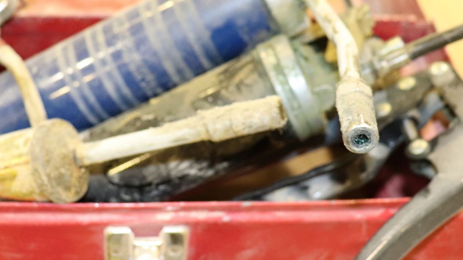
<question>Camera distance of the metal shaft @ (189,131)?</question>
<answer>approx. 55.8 cm</answer>
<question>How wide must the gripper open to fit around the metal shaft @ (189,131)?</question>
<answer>approx. 1.3 cm</answer>
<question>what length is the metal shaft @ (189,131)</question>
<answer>approx. 11.2 cm</answer>
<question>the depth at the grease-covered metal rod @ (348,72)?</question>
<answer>approx. 54.2 cm</answer>
